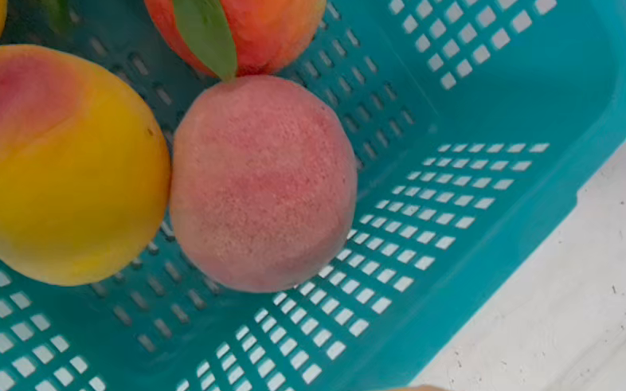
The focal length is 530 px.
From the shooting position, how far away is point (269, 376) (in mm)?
184

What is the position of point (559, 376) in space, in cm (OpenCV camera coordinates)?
(14.0, 9.6, 28.2)

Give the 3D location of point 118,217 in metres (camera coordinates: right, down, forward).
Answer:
(-0.063, 0.008, 0.184)

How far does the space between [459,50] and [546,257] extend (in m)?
0.120

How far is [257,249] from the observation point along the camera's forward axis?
0.621 feet

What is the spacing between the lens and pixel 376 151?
268 mm

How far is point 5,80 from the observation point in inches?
6.85

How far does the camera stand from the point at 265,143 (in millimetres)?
188

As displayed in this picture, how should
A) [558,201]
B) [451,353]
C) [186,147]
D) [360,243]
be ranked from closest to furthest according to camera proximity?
[558,201], [186,147], [360,243], [451,353]

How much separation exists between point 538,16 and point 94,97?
166 millimetres

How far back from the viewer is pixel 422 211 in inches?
8.35

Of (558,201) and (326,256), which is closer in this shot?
(558,201)

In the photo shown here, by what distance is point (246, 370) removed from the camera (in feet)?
0.650

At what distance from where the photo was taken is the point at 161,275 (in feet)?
0.795

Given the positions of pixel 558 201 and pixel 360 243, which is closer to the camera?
pixel 558 201

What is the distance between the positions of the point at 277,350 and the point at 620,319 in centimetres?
21.8

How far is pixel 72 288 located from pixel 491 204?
17.3 centimetres

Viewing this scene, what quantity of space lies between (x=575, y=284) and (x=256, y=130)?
0.681ft

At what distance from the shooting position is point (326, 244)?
0.197m

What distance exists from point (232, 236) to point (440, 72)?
0.137 metres

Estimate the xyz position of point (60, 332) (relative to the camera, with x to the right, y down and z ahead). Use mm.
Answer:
(-97, 51, 217)

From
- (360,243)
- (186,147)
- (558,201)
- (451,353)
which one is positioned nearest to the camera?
(558,201)

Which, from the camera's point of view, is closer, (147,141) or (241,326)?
(147,141)
